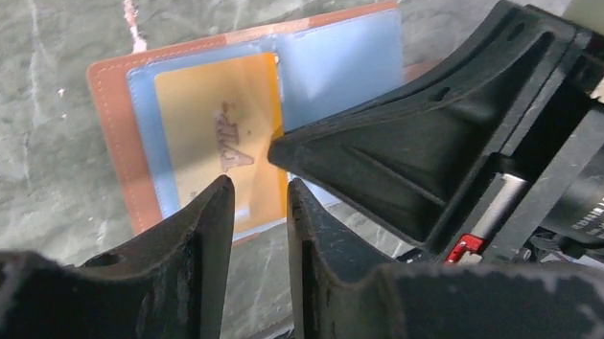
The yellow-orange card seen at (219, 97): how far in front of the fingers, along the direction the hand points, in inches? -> Around 2.0 in.
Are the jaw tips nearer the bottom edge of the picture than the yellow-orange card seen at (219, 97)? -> Yes.
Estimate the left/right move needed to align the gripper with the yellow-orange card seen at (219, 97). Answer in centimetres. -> Left: 2.0 cm.
